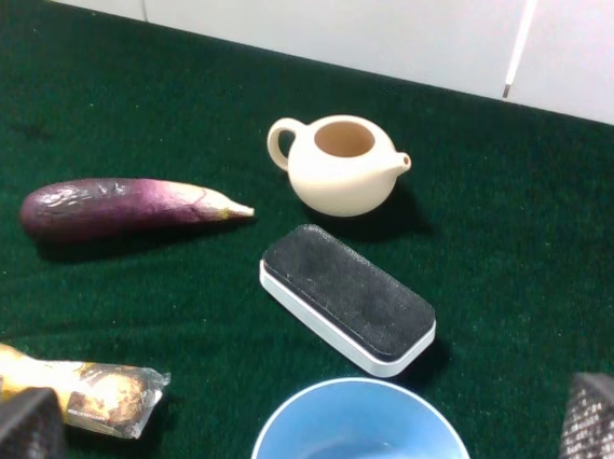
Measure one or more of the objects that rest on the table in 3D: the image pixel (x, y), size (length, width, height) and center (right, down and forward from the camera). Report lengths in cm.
1. black and white eraser: [376, 321]; [12.6, 6.0, 3.2]; [2.6, 5.3, 45.0] cm
2. purple eggplant: [82, 209]; [17.0, 3.0, 4.3]; [-13.1, -1.5, 50.6] cm

